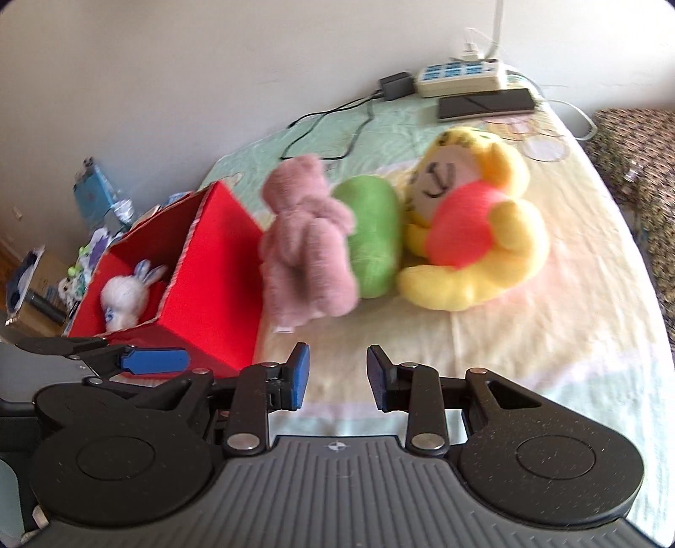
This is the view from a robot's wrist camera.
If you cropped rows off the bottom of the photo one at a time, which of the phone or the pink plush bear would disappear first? The pink plush bear
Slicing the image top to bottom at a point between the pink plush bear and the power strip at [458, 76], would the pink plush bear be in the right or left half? Left
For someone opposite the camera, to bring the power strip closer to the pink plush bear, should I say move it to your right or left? Right
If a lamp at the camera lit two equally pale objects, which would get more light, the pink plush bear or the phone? The pink plush bear
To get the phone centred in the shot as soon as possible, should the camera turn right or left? Right
